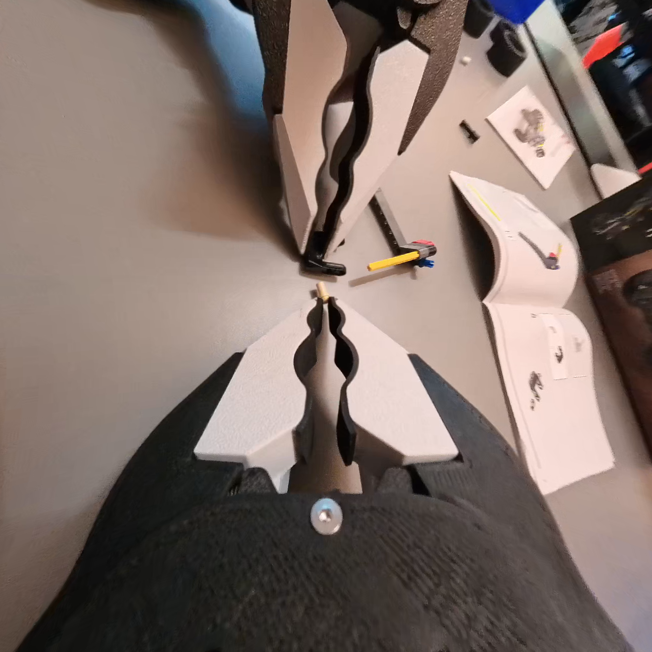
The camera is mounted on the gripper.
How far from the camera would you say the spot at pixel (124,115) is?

15 centimeters.

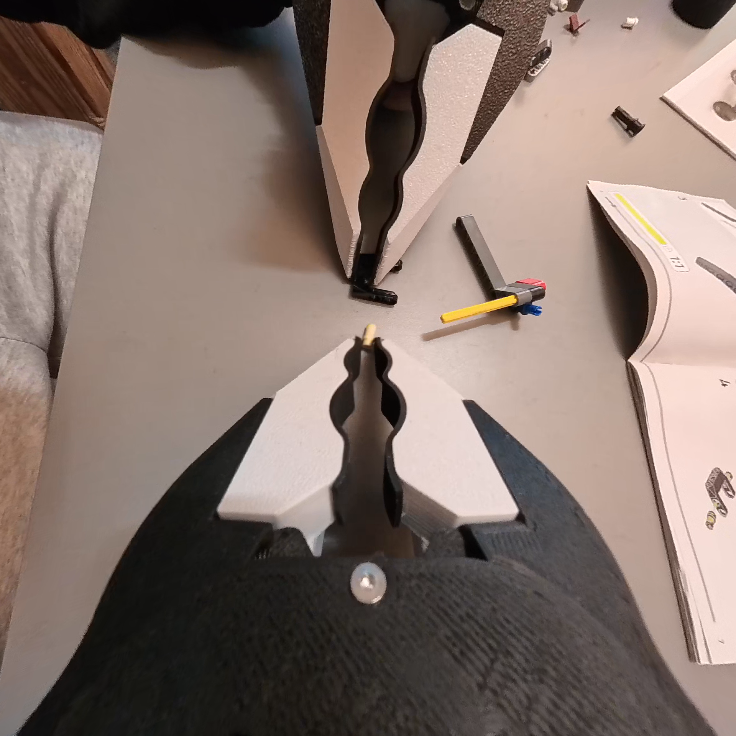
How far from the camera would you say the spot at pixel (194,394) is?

14 centimeters.

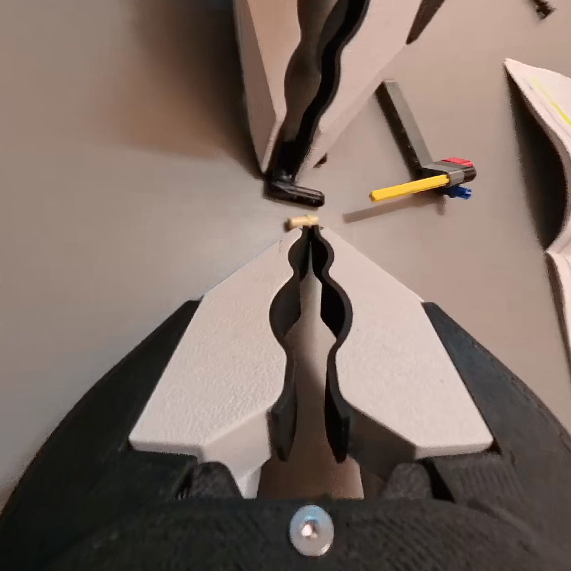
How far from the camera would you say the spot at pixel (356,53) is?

13 centimeters.

